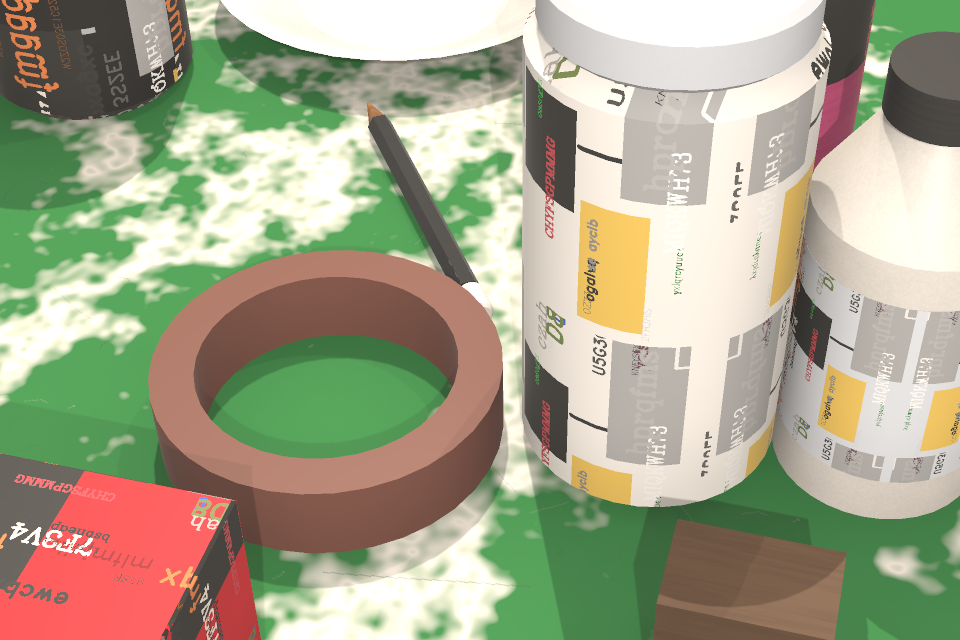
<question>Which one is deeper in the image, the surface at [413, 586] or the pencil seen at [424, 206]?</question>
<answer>The pencil seen at [424, 206]</answer>
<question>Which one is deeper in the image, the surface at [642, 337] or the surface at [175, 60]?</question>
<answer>The surface at [175, 60]</answer>
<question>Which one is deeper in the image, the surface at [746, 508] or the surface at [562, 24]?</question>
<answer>The surface at [746, 508]</answer>
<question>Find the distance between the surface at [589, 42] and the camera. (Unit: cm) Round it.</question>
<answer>35 cm</answer>
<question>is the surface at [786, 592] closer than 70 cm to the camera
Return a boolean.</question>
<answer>True</answer>
